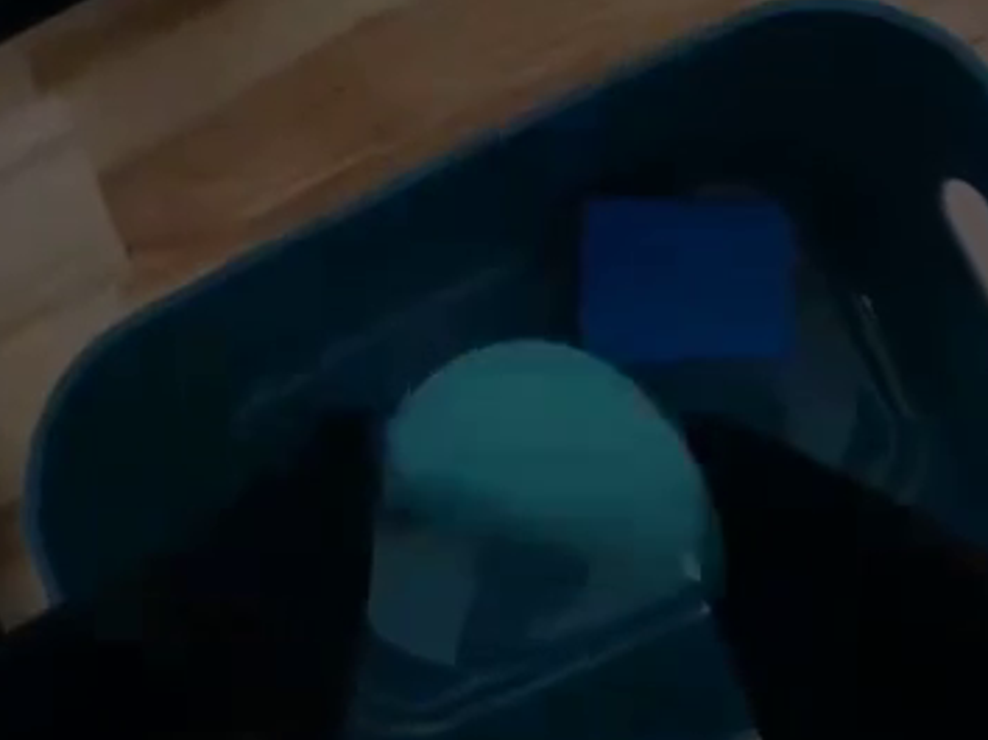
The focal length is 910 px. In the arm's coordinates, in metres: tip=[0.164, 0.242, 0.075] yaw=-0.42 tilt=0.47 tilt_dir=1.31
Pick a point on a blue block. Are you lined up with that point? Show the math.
Blue block: at (687, 263)
Going straight down, the gripper lands at: (542, 443)
Gap right in the image ≈ 0.027 m
Gap up in the image ≈ 0.033 m
Image right, in the arm's axes = (cos(yaw), sin(yaw)) = (cos(-0.42), sin(-0.42)) = (0.913, -0.408)
Image up, in the arm's axes = (-sin(yaw), cos(yaw)) = (0.408, 0.913)
Move = gap right × image right + gap up × image up = 0.027 × (0.913, -0.408) + 0.033 × (0.408, 0.913) = (0.038, 0.019) m
Target = tip + move = (0.164, 0.242) + (0.038, 0.019) = (0.202, 0.261) m
Distance to move = √(0.038² + 0.019²) = 0.042 m
Lined up (within 0.02 m)? 0.042 ≥ 0.02, so no
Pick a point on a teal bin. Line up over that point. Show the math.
Teal bin: at (824, 104)
Going straight down, the gripper lands at: (542, 443)
Gap right in the image ≈ 0.047 m
Gap up in the image ≈ 0.057 m
Image right, in the arm's axes = (cos(yaw), sin(yaw)) = (cos(-0.42), sin(-0.42)) = (0.913, -0.408)
Image up, in the arm's axes = (-sin(yaw), cos(yaw)) = (0.408, 0.913)
Move = gap right × image right + gap up × image up = 0.047 × (0.913, -0.408) + 0.057 × (0.408, 0.913) = (0.066, 0.033) m
Target = tip + move = (0.164, 0.242) + (0.066, 0.033) = (0.230, 0.275) m
Distance to move = √(0.066² + 0.033²) = 0.074 m
Lined up to begin with (within 0.02 m)? 0.074 ≥ 0.02, so no
